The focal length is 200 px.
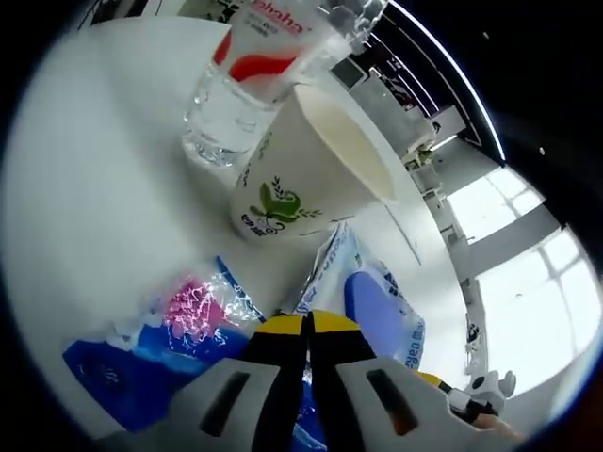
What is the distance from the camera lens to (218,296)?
0.092 m

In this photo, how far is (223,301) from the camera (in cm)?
9.3

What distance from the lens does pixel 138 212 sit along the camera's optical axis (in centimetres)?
7.6

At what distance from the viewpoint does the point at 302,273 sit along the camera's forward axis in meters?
0.140

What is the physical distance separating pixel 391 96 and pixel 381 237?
1009 mm

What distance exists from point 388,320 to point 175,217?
0.656 ft

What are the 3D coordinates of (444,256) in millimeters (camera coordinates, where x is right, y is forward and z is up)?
(588, 704, -145)

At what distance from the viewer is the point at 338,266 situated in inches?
6.33

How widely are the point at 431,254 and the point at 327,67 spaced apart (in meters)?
0.571

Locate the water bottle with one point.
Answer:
(236, 104)

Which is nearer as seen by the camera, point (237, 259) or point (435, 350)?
point (237, 259)

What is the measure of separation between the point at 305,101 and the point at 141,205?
98 millimetres

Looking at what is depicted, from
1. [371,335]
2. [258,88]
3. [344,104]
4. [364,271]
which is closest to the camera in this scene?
[258,88]

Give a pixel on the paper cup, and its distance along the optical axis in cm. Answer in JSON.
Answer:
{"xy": [301, 179], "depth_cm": 7.4}

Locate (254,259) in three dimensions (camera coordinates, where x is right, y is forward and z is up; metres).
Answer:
(-0.033, 0.119, -0.022)

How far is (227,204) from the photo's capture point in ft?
0.394

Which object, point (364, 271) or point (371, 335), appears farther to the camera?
point (364, 271)

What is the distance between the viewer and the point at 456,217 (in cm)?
295.3

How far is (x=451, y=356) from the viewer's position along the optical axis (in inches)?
14.55
